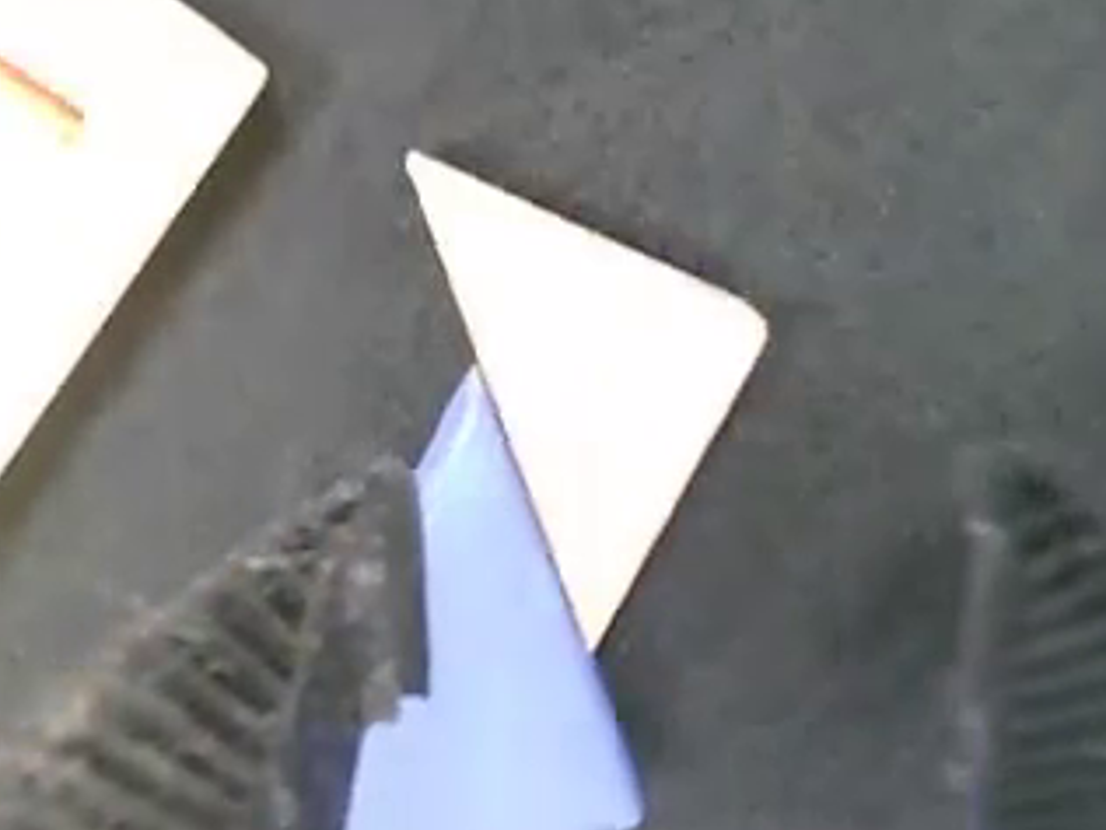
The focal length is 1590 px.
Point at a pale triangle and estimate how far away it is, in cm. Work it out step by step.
Location: (593, 383)
Edges: (495, 402), (747, 305)
Span in pixels = √((747 − 495)² + (402 − 305)²) = 270 px
True span ≈ 2.4 cm
Depth = focal length × true span / span in pixels = 1590 × 2.4 / 270 = 14.1 cm
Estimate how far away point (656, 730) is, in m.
0.161
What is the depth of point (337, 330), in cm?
14.6
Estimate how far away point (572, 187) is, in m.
0.143
